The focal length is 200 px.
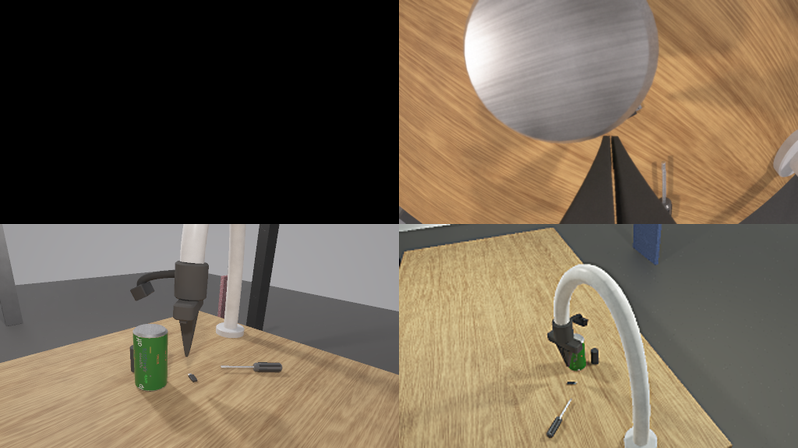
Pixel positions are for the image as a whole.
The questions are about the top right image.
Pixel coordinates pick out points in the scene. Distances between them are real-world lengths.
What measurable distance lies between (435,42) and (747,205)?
1.816 feet

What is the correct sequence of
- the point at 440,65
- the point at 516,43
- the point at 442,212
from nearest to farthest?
1. the point at 516,43
2. the point at 440,65
3. the point at 442,212

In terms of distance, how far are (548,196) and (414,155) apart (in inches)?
10.16

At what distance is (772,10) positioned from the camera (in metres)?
0.140

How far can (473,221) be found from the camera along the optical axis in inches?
12.96

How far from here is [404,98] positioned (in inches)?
7.78

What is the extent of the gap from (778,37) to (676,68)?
13.7cm

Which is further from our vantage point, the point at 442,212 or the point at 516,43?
the point at 442,212

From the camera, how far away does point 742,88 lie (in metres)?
0.184

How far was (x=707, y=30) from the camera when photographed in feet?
0.522

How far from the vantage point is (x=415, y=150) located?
0.797 ft

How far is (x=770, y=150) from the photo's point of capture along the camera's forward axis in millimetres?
226

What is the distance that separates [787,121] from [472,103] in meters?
0.417

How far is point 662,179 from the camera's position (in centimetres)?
22.7

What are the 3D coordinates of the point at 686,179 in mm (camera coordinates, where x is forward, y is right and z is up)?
(247, 120, -92)

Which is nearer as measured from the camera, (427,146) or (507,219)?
(427,146)

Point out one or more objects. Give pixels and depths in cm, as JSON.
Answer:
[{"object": "screwdriver", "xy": [664, 200], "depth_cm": 24.7}, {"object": "can", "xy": [561, 64], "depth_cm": 5.6}]

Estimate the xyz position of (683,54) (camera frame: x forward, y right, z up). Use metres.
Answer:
(0.171, 0.078, 0.053)
